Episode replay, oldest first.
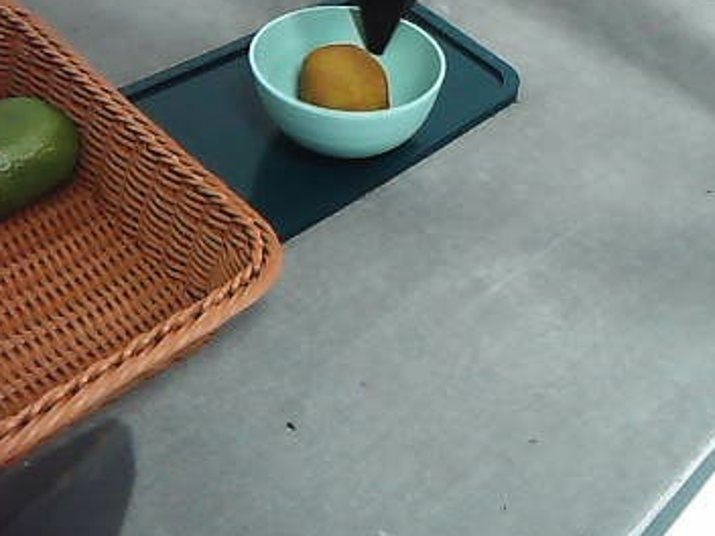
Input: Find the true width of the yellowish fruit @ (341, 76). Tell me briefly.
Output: I'd estimate 0.055 m.
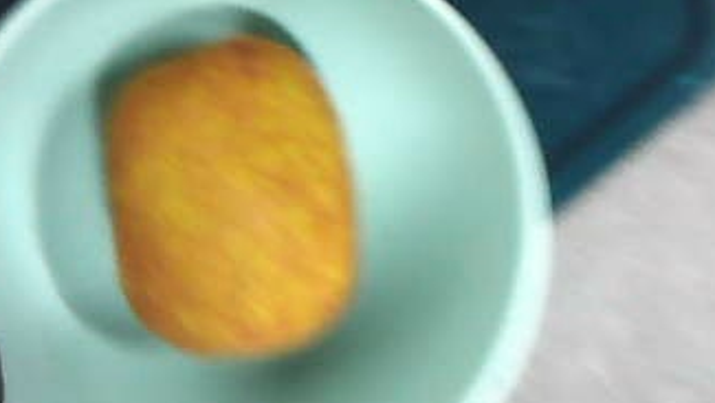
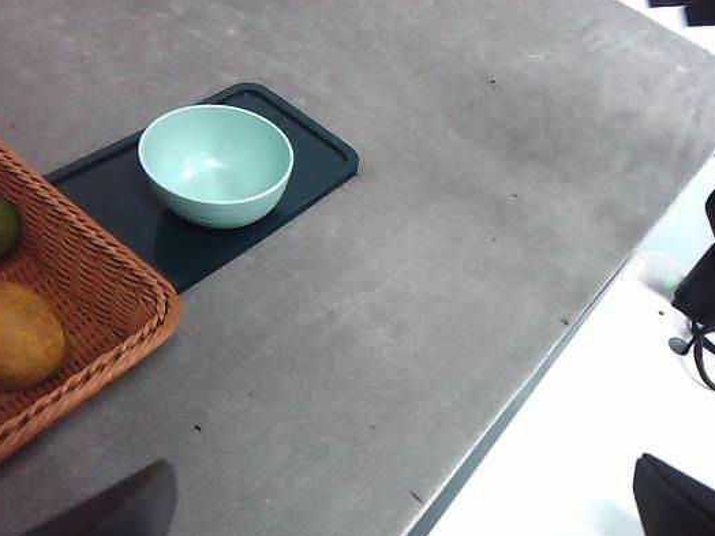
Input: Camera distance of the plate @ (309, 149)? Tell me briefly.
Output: 0.615 m, roughly.
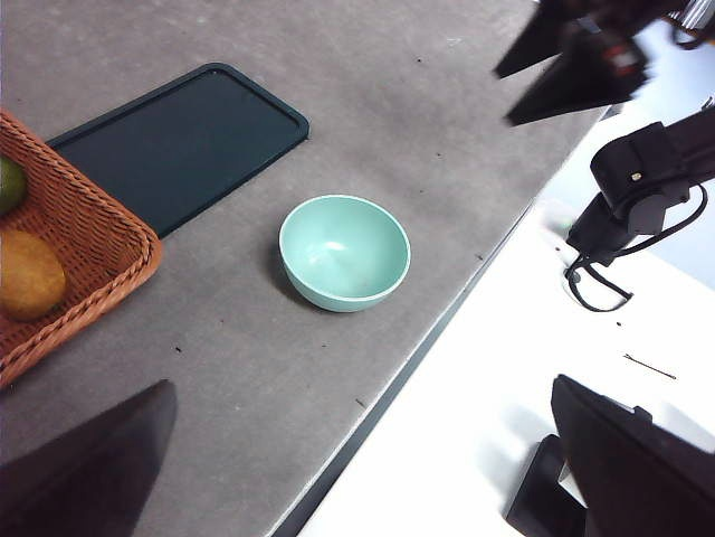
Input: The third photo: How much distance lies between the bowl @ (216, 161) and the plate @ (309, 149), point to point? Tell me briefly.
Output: Around 0.097 m.
